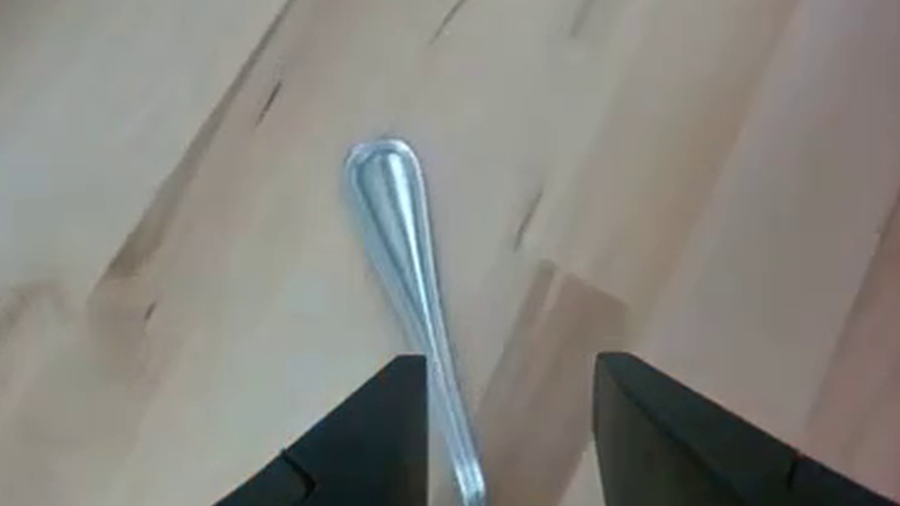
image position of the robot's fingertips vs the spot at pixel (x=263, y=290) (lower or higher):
lower
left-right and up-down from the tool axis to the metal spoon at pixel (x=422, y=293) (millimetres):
left: 17; down: 25
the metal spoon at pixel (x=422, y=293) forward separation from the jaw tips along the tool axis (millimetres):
93
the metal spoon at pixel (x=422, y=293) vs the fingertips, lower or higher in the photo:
higher
